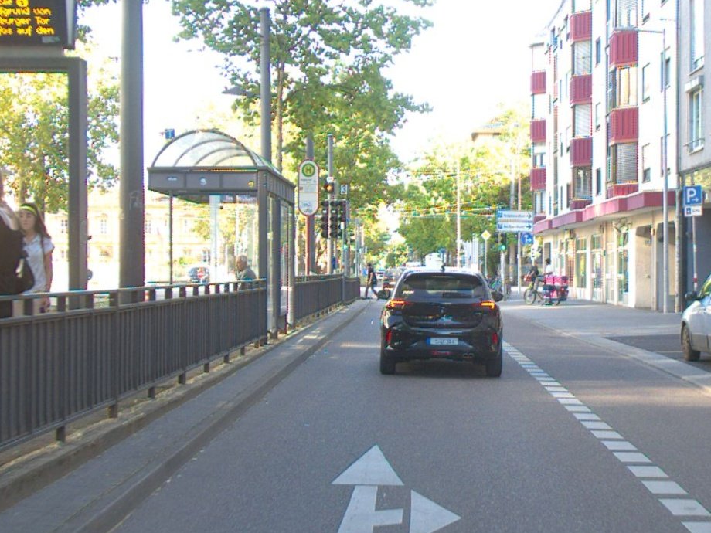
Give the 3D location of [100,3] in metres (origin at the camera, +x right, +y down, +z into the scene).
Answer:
(-6.57, -6.47, 32.84)

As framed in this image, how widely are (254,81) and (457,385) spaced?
573 inches

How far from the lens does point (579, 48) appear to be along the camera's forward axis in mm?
57193

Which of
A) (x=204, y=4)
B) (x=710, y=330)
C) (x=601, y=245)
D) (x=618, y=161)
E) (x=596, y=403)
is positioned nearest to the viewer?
(x=596, y=403)

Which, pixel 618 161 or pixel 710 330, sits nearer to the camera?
pixel 710 330

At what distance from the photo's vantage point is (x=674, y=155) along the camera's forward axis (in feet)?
131

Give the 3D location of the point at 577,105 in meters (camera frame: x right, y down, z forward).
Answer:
(10.31, -7.14, 57.33)

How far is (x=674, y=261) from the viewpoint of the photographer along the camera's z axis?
153 feet

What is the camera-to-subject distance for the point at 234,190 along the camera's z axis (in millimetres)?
20906

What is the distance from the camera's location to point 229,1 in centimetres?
2692

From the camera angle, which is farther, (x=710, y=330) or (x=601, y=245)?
(x=601, y=245)

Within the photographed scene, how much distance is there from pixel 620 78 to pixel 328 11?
876 inches

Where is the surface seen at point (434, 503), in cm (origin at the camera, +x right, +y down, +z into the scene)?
(50, 144, 792)

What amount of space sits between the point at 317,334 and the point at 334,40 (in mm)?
6625

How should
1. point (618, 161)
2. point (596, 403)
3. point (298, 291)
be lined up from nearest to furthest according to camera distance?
point (596, 403) → point (298, 291) → point (618, 161)

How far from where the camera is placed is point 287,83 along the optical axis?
2715 cm

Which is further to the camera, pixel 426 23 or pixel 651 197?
pixel 651 197

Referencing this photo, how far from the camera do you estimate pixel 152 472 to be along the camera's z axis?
8.39 metres

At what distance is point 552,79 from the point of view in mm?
71132

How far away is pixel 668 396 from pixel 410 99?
45.1 ft

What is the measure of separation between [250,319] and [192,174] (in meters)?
3.08

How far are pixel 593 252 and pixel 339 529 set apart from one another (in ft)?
168

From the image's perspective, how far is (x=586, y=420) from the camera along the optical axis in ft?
39.6
